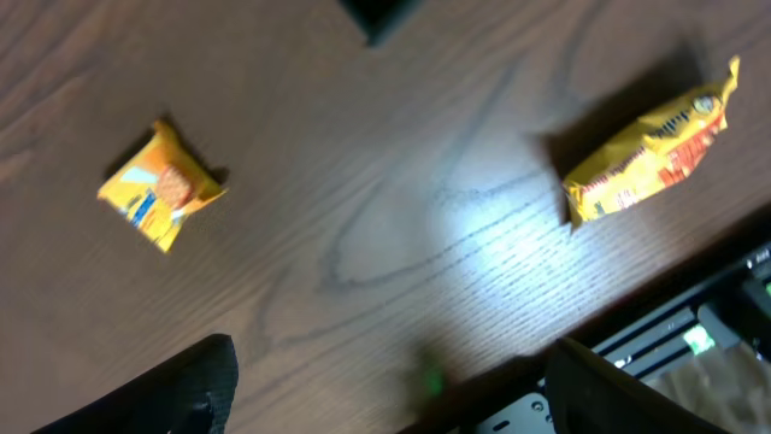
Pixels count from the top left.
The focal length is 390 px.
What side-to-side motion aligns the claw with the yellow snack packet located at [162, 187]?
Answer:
left 0.144 metres
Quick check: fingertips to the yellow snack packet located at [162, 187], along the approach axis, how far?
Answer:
0.160 metres
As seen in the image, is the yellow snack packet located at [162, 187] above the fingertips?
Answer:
yes
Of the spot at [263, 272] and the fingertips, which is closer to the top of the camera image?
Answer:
the spot at [263, 272]
